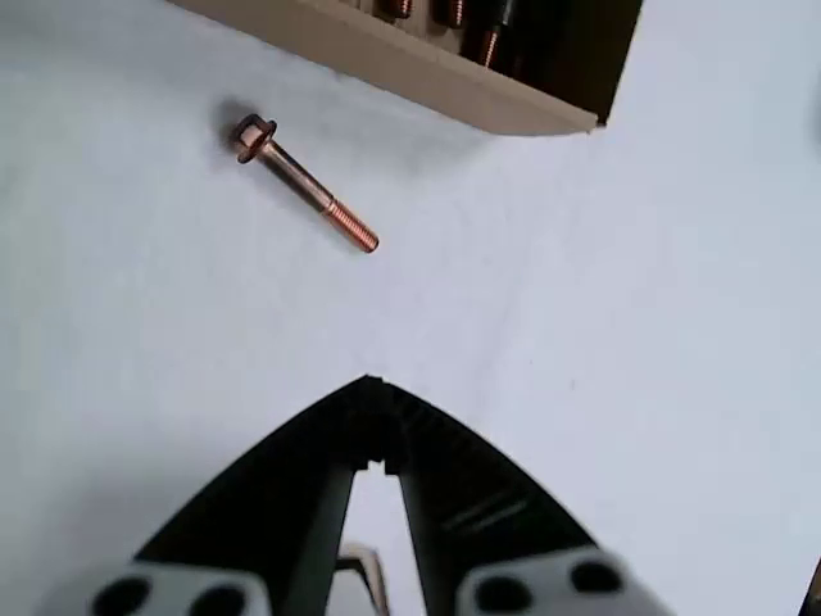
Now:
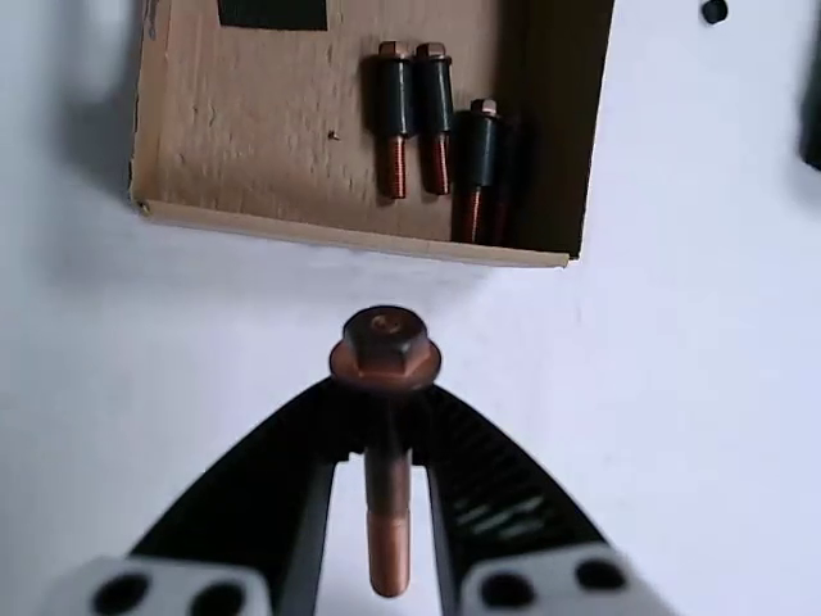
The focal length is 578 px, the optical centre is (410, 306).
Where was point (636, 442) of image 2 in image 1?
[603, 366]
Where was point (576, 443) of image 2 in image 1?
[542, 356]
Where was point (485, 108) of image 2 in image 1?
out of view
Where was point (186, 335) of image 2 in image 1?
[106, 127]
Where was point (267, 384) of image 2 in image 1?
[203, 214]
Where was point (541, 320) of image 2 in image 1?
[534, 211]
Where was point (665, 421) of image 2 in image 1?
[635, 350]
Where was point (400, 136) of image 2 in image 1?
out of view
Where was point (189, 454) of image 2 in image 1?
[91, 280]
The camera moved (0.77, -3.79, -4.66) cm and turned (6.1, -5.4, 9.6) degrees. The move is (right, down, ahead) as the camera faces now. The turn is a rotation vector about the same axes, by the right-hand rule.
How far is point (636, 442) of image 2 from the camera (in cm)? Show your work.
In image 1: (603, 366)
Lens distortion: small
Corrected for the turn = (603, 366) rotated by (-6.1, 5.4, -9.6) degrees = (682, 393)
Parallax in y = 393 - 442 = -49 px
Pixels from centre = 393 - 306 = 87 px
Depth = (focal length * move down - pixels from centre * move ahead) / parallax = (578 * (-3.79) - 87 * (-4.66)) / (-49) = (-2190.62 - (-405.42)) / (-49) = -1785.2 / (-49) = 36.4 cm
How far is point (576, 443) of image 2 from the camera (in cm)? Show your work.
In image 1: (542, 356)
Lens distortion: small
Corrected for the turn = (542, 356) rotated by (-6.1, 5.4, -9.6) degrees = (615, 392)
Parallax in y = 392 - 443 = -51 px
Pixels from centre = 392 - 306 = 86 px
Depth = (focal length * move down - pixels from centre * move ahead) / parallax = (578 * (-3.79) - 86 * (-4.66)) / (-51) = (-2190.62 - (-400.76)) / (-51) = -1789.86 / (-51) = 35.1 cm
